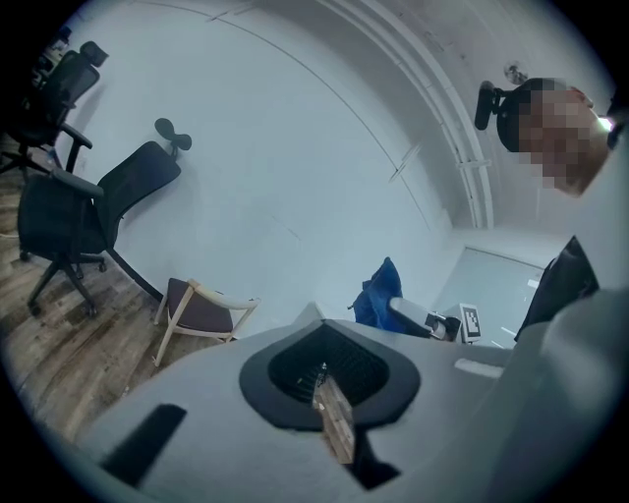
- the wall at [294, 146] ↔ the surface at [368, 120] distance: 736 mm
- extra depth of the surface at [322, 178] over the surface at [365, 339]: 936 mm
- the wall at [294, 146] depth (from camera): 903 mm
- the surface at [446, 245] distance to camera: 1716 mm
